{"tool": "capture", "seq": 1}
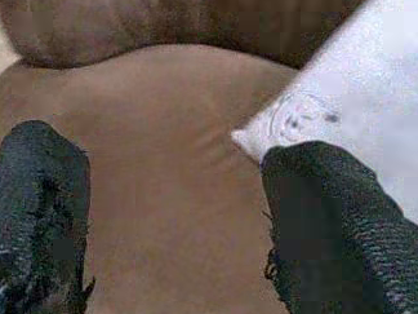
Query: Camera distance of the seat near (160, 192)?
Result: 61.6 cm
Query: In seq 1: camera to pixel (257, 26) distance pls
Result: 83.2 cm
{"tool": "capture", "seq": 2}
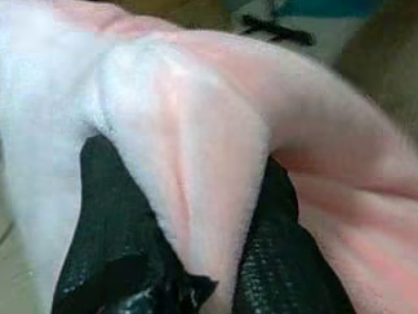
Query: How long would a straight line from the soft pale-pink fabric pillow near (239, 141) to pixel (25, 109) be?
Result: 8.1 cm
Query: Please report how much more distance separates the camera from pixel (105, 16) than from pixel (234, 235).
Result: 8.3 cm
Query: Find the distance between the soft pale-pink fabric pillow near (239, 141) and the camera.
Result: 6.7 cm
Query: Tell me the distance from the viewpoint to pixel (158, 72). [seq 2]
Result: 7.0 cm
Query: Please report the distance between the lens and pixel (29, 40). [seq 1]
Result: 74.6 cm
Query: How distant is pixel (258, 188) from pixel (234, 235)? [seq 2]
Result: 0.8 cm
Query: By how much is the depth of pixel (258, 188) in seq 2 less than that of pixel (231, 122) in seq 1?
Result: 65.6 cm
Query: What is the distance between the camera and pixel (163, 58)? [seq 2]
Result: 7.1 cm
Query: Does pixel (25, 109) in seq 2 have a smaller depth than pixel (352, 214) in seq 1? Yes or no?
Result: No
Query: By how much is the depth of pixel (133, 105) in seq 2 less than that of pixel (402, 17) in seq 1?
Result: 47.7 cm
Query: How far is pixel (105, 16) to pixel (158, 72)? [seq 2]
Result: 8.5 cm
